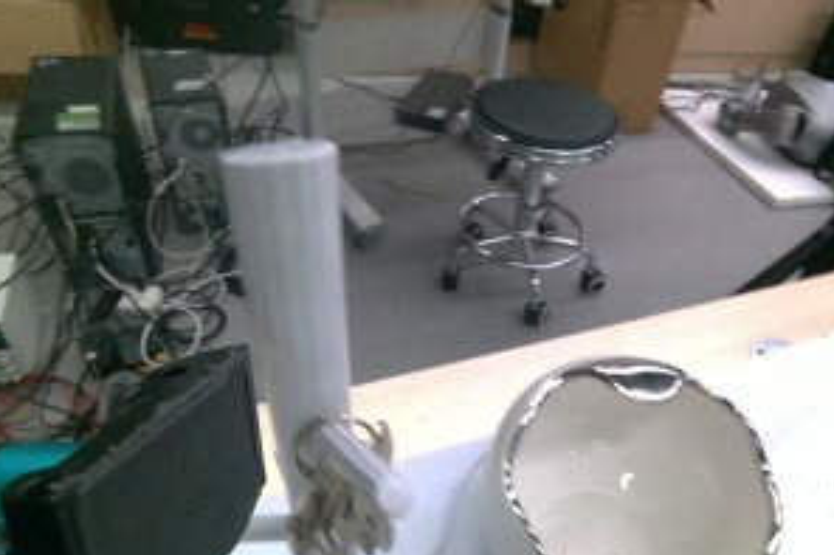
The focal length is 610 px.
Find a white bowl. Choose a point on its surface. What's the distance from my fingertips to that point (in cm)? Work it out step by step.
Where the fingertips would meet: at (542, 378), depth ≈ 11.4 cm
White bowl: at (632, 500), depth ≈ 34.0 cm
Forward = object depth - fingertip depth = 34.0 - 11.4 = 22.6 cm
Right of the fingertips ≈ 6.9 cm
Down from the fingertips ≈ 8.2 cm
Distance = sqrt(forward^2 + right^2 + down^2) = sqrt(22.6^2 + 6.9^2 + 8.2^2) = 25.0 cm
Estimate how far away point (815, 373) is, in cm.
47.8
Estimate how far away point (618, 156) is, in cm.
219.0
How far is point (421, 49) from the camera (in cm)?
176.1
